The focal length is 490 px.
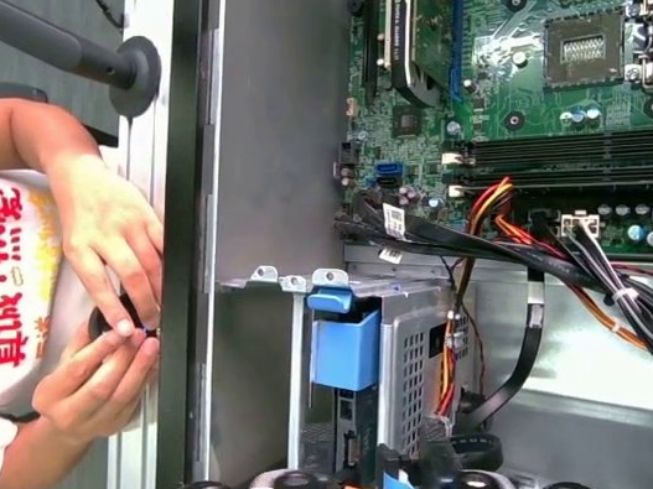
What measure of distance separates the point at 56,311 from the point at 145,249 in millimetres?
341

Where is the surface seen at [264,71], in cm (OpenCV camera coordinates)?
(-3.4, -9.7, 27.4)

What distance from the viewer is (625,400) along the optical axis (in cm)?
27.9

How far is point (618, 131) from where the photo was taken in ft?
0.870

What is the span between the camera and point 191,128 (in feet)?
0.730

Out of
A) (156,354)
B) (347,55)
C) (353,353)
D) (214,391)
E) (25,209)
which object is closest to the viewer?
(353,353)

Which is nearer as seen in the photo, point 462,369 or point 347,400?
point 347,400

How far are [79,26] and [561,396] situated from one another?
2.173 m

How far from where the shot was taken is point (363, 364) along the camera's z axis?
7.78 inches

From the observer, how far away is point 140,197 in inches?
18.97

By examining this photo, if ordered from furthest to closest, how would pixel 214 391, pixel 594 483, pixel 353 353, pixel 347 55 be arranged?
pixel 347 55, pixel 594 483, pixel 214 391, pixel 353 353

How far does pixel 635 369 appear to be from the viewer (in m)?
0.277

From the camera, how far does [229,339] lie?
0.260 m

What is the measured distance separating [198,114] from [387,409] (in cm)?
15.2

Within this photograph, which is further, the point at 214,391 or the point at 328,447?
the point at 214,391

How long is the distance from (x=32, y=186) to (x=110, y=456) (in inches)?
14.95

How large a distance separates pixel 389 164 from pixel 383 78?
0.208ft

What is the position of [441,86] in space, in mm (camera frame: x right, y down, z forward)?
(71, -97, 298)

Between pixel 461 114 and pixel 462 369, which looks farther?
pixel 461 114

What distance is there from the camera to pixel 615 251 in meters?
0.269

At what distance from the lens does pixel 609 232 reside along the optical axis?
0.884 feet

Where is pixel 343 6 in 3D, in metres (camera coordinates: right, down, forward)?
(0.013, -0.175, 0.357)
